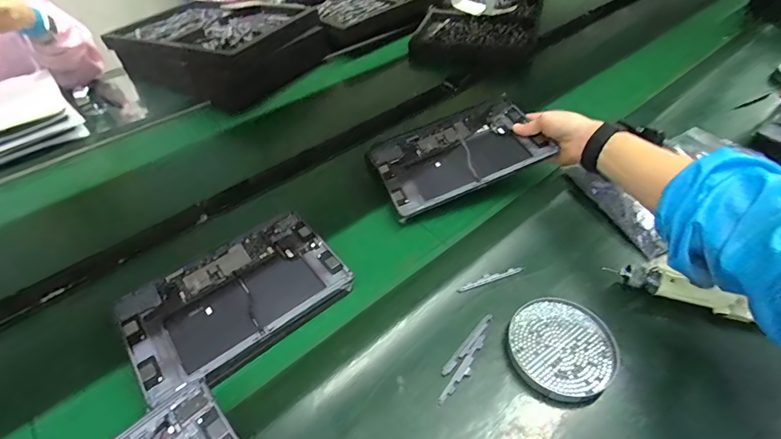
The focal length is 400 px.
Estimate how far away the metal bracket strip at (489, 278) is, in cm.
52.7
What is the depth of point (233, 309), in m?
0.50
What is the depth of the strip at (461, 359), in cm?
46.8
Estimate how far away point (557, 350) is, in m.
0.45
